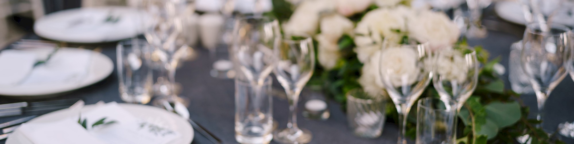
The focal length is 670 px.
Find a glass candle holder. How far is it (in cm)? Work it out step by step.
Pixel: (365, 113)
Endpoints: (357, 89), (373, 137)
Apparent size = √((373 - 357)² + (137 - 89)²) = 51 px
True size ≈ 8.7 cm
Distance from the camera = focal length · true size / apparent size = 670 · 8.7 / 51 = 114.3 cm
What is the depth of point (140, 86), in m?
1.29
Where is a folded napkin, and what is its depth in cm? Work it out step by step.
Pixel: (59, 66)
Endpoints: (23, 79), (89, 59)
Apparent size = √((89 - 23)² + (79 - 59)²) = 69 px
True size ≈ 13.8 cm
Distance from the camera = focal length · true size / apparent size = 670 · 13.8 / 69 = 134.0 cm
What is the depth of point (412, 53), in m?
1.02
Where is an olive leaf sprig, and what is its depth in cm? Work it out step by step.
Pixel: (95, 123)
Endpoints: (77, 122), (115, 122)
Apparent size = 115 - 77 = 38 px
True size ≈ 6.0 cm
Distance from the camera = focal length · true size / apparent size = 670 · 6.0 / 38 = 105.8 cm
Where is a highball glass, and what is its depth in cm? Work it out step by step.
Pixel: (134, 70)
Endpoints: (131, 39), (137, 103)
Apparent size = √((137 - 131)² + (103 - 39)²) = 64 px
True size ≈ 12.2 cm
Distance from the camera = focal length · true size / apparent size = 670 · 12.2 / 64 = 127.7 cm
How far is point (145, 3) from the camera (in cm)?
132.4
